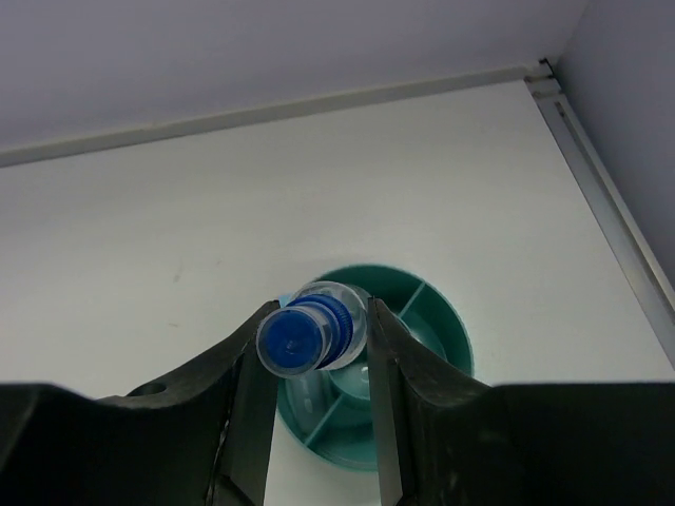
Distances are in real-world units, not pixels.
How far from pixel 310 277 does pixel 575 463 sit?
0.399m

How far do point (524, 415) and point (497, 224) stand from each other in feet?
1.456

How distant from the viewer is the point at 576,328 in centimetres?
39.4

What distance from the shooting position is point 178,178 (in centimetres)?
48.7

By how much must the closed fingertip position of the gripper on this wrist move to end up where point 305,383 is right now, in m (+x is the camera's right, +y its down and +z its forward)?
(-0.019, 0.072, 0.149)

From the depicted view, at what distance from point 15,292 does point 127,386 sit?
0.170 m

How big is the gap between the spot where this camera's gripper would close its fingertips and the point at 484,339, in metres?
0.288

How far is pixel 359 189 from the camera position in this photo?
471 mm

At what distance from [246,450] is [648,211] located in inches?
20.30

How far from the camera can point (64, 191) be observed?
0.485 m

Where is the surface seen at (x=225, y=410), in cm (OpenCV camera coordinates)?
(-2.1, 2.9, 7.7)

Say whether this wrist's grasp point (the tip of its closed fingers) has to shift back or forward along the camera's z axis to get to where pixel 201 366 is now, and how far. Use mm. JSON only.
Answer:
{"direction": "back", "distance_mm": 61}

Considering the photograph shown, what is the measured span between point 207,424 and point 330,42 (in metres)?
0.507

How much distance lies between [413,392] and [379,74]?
540mm

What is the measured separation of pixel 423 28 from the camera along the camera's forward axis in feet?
1.623

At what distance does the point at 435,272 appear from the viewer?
0.424m

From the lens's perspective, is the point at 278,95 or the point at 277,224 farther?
the point at 278,95

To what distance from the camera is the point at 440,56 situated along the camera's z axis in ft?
1.750

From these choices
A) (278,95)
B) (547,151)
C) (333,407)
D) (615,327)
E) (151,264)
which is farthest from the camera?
(278,95)

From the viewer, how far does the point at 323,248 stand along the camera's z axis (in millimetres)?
440

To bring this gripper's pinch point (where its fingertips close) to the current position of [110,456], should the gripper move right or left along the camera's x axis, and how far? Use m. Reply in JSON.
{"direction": "left", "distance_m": 0.020}

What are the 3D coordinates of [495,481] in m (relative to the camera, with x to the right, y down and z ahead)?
(0.014, 0.021, 0.038)

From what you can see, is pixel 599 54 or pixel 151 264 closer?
pixel 151 264

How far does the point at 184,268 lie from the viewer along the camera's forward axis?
0.435 metres

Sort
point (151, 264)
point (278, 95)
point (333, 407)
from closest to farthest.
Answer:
point (333, 407) < point (151, 264) < point (278, 95)

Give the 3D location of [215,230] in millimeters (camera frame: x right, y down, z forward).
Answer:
(-135, -28, 454)
